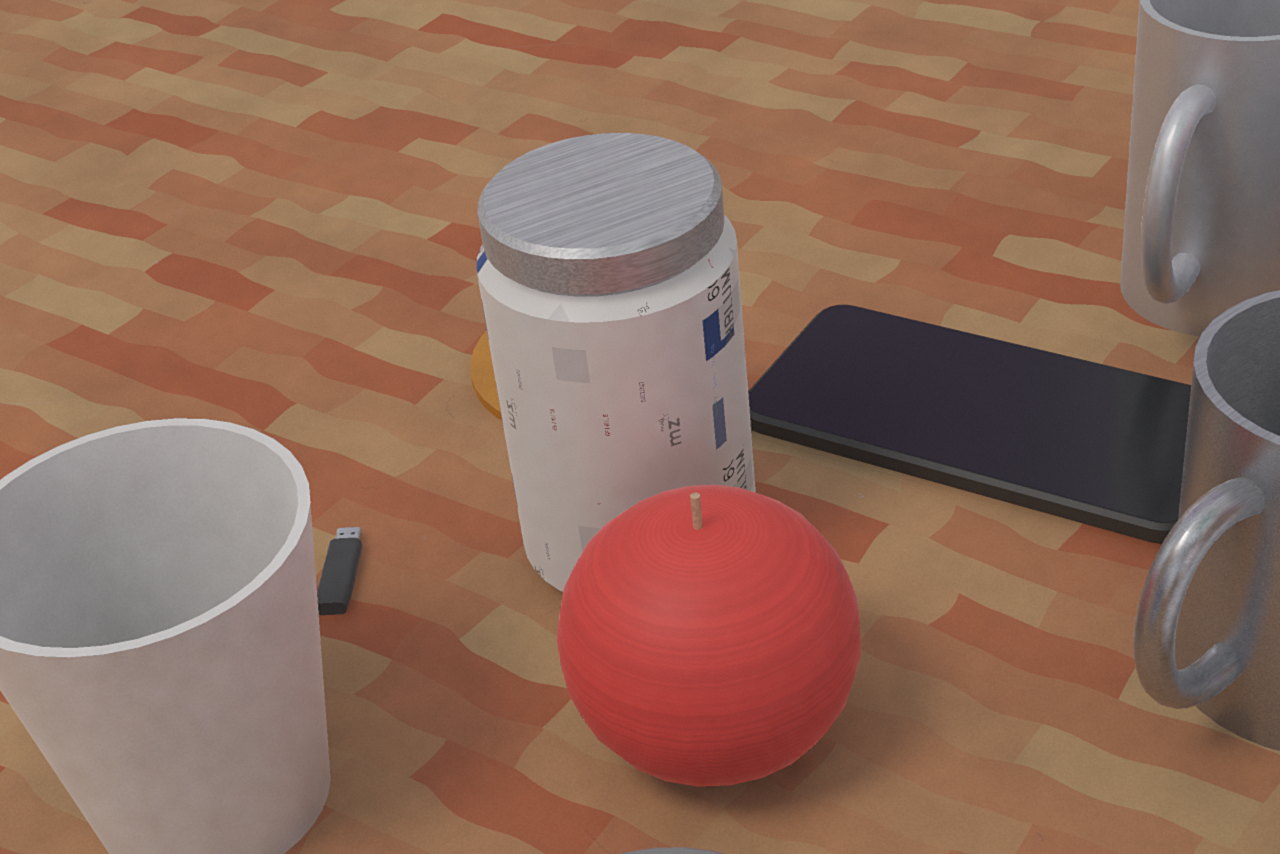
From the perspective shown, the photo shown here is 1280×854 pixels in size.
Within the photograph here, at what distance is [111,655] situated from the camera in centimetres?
42.8

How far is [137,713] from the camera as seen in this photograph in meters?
0.443

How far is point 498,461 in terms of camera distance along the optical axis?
0.634m

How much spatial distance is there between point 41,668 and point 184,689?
0.033 metres

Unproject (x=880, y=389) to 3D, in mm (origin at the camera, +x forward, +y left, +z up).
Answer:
(632, -81, 13)

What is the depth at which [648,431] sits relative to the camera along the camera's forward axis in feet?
1.714

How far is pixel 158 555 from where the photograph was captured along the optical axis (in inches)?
20.34

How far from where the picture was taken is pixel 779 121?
2.663 ft

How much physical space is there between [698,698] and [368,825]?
10.7 centimetres

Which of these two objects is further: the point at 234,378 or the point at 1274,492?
the point at 234,378

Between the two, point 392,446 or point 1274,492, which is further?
point 392,446

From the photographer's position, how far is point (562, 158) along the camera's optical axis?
20.99 inches

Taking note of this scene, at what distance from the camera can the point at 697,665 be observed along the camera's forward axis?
0.461 metres

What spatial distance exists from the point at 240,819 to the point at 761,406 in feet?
0.766

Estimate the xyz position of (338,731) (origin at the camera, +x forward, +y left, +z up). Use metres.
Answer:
(0.538, 0.087, -0.088)

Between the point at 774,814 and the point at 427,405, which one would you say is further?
the point at 427,405

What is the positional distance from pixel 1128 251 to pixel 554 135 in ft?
0.891
